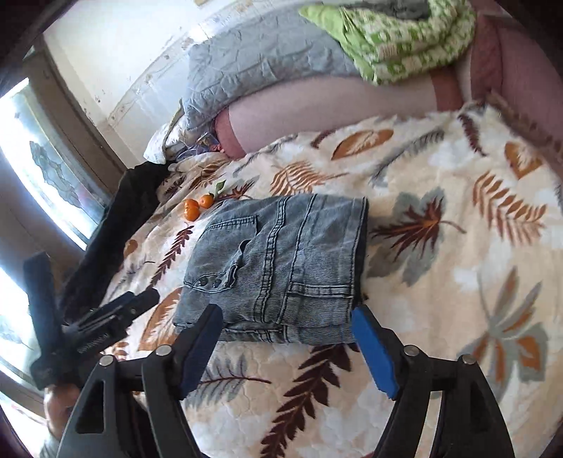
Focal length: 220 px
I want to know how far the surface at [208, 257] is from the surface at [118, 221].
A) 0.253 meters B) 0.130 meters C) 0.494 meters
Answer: C
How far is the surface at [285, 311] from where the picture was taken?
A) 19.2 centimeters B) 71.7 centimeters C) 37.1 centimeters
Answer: A
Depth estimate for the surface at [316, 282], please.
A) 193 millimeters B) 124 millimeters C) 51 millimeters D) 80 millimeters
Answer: A
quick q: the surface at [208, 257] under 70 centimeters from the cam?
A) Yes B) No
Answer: A
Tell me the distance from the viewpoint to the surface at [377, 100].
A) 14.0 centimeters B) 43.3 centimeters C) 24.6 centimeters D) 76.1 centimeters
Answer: B
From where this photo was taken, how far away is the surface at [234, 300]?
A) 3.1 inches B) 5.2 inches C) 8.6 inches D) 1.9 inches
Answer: C
